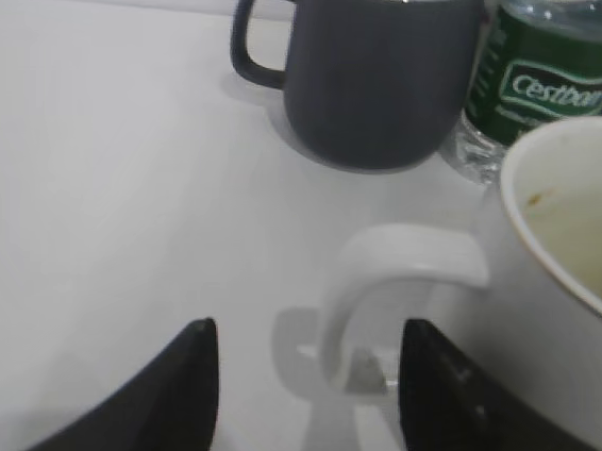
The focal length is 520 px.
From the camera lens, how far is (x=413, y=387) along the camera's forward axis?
0.354ft

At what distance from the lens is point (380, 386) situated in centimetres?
16.7

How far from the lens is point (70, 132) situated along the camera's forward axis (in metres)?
0.262

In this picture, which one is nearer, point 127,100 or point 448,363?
point 448,363

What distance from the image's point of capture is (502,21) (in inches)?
8.53

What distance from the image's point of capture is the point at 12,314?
179 mm

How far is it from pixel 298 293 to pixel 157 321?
0.167ft

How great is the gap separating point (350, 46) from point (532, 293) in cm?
14.6

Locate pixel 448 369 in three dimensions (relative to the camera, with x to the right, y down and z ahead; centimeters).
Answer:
(2.6, 2.5, 9.3)

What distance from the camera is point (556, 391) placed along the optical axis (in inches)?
3.95

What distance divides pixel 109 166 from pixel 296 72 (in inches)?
3.83

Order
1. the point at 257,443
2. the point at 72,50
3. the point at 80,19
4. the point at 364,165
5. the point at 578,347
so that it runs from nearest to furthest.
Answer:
the point at 578,347, the point at 257,443, the point at 364,165, the point at 72,50, the point at 80,19

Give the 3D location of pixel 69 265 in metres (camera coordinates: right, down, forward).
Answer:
(-0.087, 0.015, 0.197)

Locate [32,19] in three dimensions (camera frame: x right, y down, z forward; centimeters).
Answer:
(-18.4, -14.1, 35.8)

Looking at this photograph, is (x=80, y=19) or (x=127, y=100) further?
(x=80, y=19)

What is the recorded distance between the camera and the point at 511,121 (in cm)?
22.8

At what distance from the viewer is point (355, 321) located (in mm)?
187

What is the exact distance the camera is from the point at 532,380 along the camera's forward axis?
4.13 inches

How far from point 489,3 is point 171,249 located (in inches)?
6.72

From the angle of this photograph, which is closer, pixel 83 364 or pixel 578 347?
pixel 578 347

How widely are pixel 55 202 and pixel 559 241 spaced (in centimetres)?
19.2

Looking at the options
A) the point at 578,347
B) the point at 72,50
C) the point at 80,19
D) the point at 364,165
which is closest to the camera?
the point at 578,347
